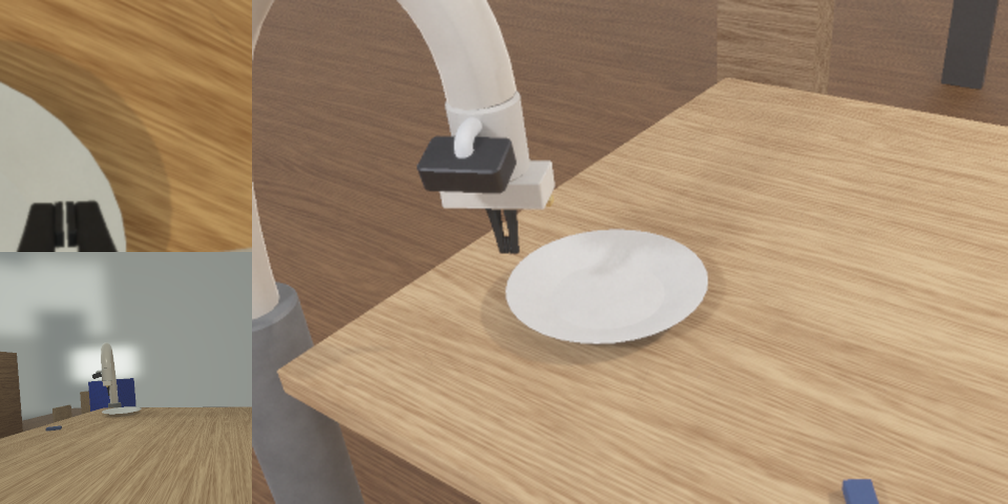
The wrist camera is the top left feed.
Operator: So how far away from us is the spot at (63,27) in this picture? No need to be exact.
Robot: 19 cm from the camera.
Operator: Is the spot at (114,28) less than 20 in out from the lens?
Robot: Yes
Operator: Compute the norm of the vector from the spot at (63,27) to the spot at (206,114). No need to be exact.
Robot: Approximately 8 cm.
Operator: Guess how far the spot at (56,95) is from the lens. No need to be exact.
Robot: Roughly 20 cm from the viewpoint.
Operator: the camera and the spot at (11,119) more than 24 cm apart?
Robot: No
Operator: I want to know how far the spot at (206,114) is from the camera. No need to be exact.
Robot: The spot at (206,114) sits about 21 cm away.
